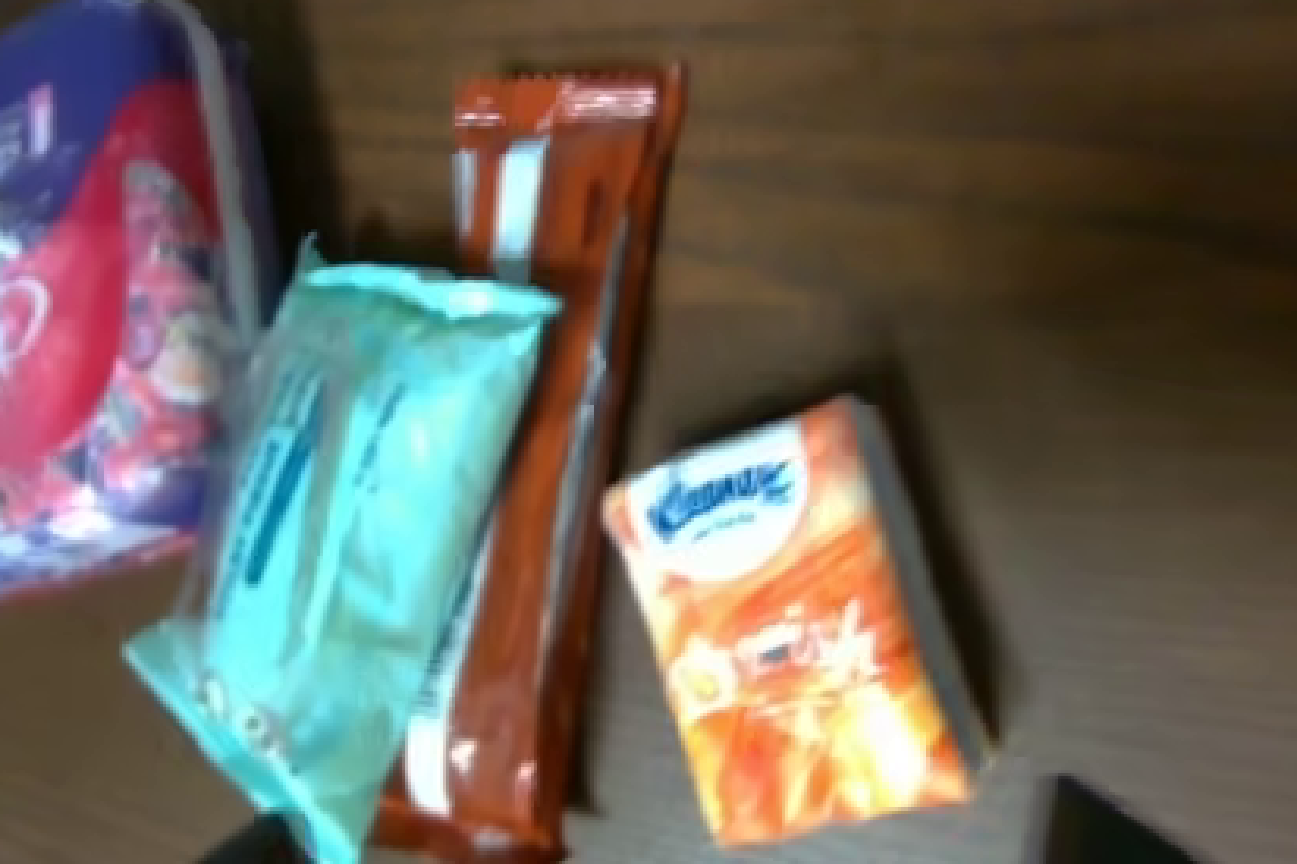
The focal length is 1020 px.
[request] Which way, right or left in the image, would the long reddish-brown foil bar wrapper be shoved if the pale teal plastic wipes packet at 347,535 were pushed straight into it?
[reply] right
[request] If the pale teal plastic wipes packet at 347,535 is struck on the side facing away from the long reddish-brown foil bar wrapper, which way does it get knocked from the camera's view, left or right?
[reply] right
